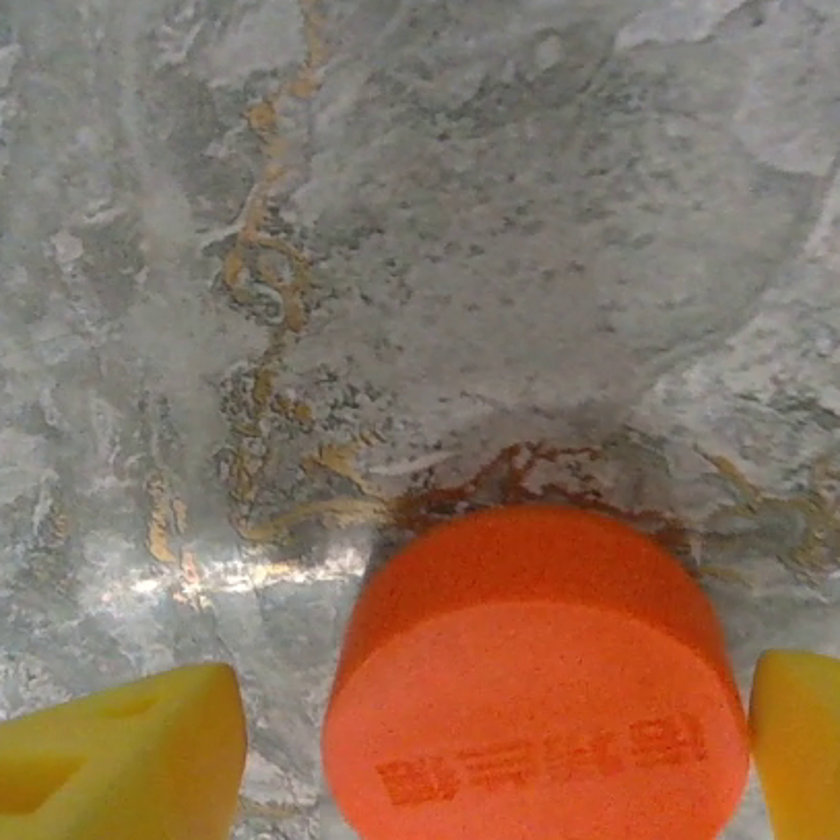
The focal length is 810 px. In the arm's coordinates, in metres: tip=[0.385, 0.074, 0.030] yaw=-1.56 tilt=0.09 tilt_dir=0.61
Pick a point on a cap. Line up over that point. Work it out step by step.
Cap: pixel (537, 721)
Going straight down, the gripper lands at: (496, 696)
Offset right in the picture ≈ 0.005 m
Offset up in the picture ≈ 0.001 m
Picture right, in the arm's axes = (cos(yaw), sin(yaw)) = (cos(-1.56), sin(-1.56)) = (0.011, -1.000)
Picture up, in the arm's axes = (-sin(yaw), cos(yaw)) = (1.000, 0.011)
Move = offset right × picture right + offset up × picture up = 0.005 × (0.011, -1.000) + 0.001 × (1.000, 0.011) = (0.001, -0.005) m
New position = tip + move = (0.385, 0.074) + (0.001, -0.005) = (0.386, 0.069) m
Distance to move = √(0.001² + (-0.005)²) = 0.005 m
Already lined up (within 0.02 m)? 0.005 < 0.02, so yes
